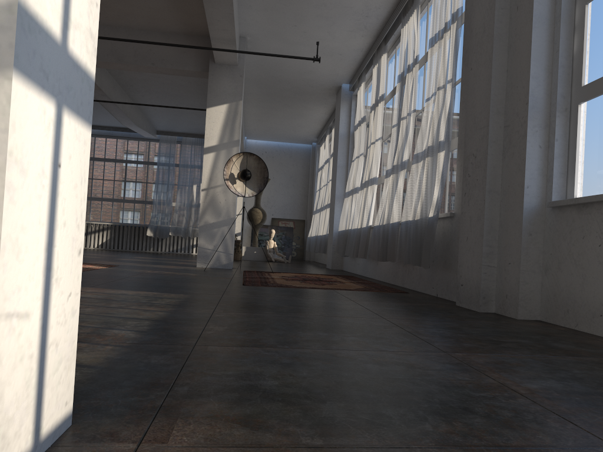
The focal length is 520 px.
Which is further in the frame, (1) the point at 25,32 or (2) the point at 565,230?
(2) the point at 565,230

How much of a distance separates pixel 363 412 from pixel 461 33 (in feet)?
16.7

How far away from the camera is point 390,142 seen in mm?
7464

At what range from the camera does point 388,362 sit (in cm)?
206

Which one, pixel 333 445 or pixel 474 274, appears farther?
pixel 474 274

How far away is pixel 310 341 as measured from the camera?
2.42 metres

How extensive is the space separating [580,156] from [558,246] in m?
0.71

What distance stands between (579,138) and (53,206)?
11.9 ft

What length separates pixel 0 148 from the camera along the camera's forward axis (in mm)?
805

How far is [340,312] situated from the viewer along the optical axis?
359 cm

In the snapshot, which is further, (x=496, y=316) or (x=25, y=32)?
(x=496, y=316)

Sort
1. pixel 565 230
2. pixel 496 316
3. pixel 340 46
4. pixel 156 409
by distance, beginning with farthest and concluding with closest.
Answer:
pixel 340 46 > pixel 496 316 > pixel 565 230 > pixel 156 409

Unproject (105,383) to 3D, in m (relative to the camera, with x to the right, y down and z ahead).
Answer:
(-0.65, 0.43, 1.54)

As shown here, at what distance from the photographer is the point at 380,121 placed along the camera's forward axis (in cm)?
834

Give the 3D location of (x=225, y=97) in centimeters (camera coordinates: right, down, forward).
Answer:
(-166, -237, 886)

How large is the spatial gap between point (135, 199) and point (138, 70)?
8.77 m

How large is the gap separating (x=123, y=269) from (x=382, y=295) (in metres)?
3.80

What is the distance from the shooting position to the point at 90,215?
17.0 m

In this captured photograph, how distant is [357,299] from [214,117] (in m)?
5.36

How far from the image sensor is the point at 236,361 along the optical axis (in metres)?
1.93

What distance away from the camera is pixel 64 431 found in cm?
115

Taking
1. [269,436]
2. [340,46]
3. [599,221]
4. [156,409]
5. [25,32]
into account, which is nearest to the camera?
[25,32]

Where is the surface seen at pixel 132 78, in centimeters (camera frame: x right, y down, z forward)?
(-425, -353, 1159)
